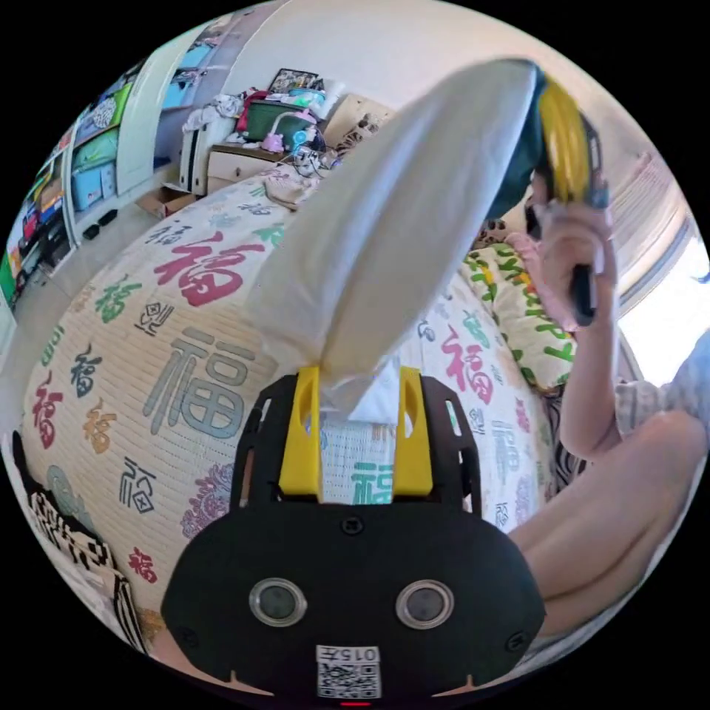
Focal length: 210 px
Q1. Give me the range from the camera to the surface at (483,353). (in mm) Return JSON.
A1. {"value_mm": 660}

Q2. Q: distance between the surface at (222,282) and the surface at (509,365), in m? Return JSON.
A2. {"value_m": 1.026}

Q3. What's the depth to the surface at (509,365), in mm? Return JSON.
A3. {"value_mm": 755}

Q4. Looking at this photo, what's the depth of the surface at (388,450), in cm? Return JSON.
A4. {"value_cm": 33.0}

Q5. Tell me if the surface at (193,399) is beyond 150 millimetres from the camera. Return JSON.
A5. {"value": true}

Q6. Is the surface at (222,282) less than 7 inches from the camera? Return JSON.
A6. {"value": false}

